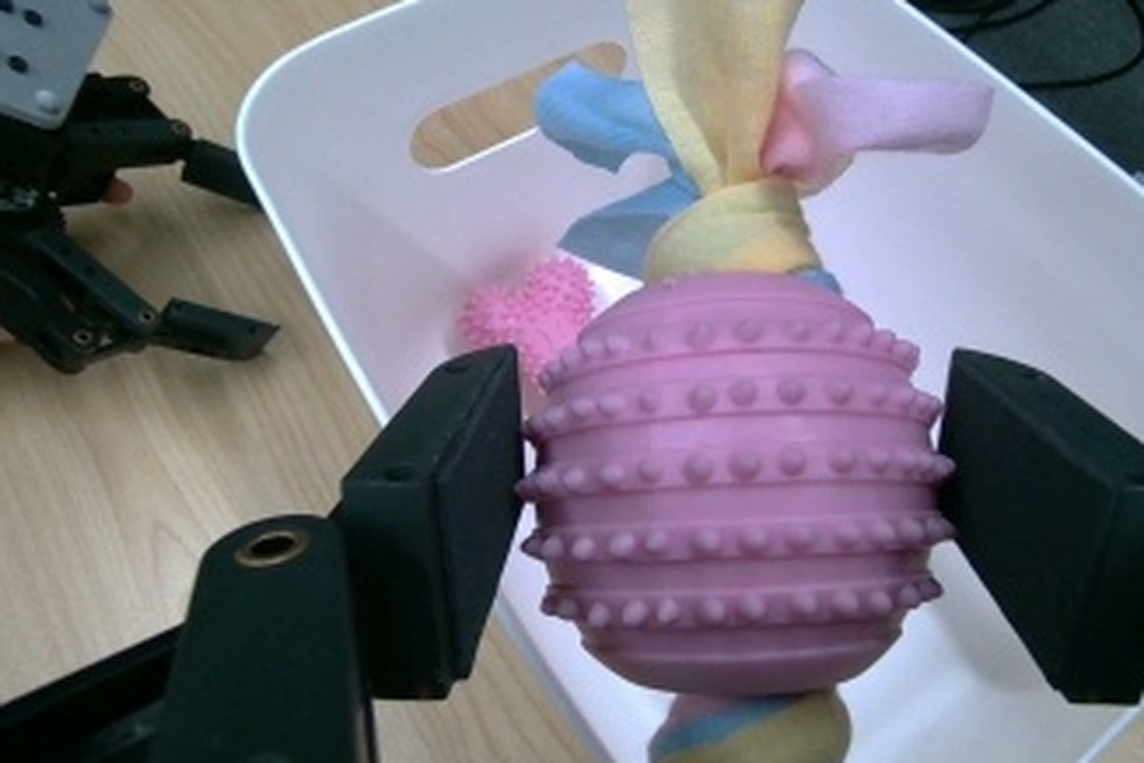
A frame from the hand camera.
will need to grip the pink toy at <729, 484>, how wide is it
Around 4.6 centimetres across.
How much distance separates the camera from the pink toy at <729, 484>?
The depth is 7.6 centimetres.
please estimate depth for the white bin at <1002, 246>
Its depth is about 23.4 centimetres.
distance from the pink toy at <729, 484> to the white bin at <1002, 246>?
Looks like 19.2 centimetres.
